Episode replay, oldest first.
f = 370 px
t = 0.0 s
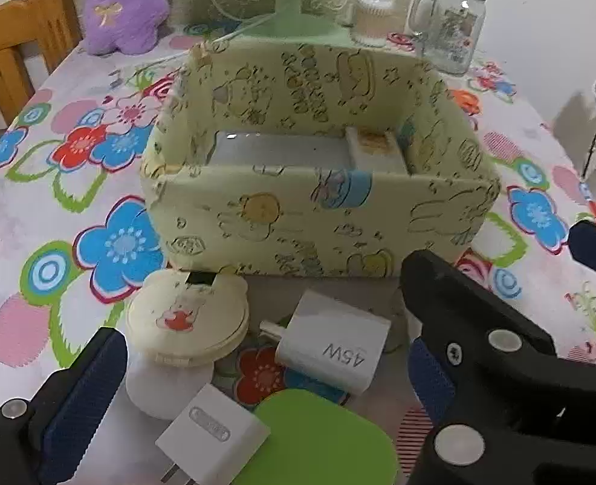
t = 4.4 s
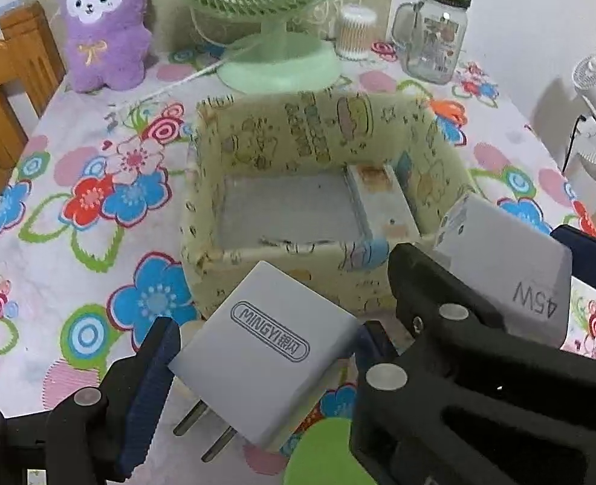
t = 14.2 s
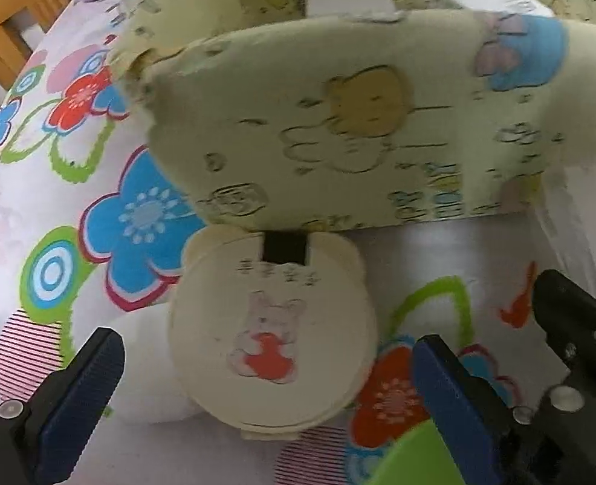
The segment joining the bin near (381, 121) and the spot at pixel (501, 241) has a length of 9 centimetres.
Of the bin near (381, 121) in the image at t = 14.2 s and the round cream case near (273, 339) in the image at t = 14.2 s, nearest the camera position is the bin.
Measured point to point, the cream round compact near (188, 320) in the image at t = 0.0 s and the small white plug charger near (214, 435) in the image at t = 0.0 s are 7 centimetres apart.
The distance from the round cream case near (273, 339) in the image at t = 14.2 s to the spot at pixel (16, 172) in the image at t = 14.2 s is 24 centimetres.
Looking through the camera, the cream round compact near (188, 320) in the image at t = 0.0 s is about 20 centimetres away.
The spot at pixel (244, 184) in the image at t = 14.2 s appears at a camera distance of 12 centimetres.
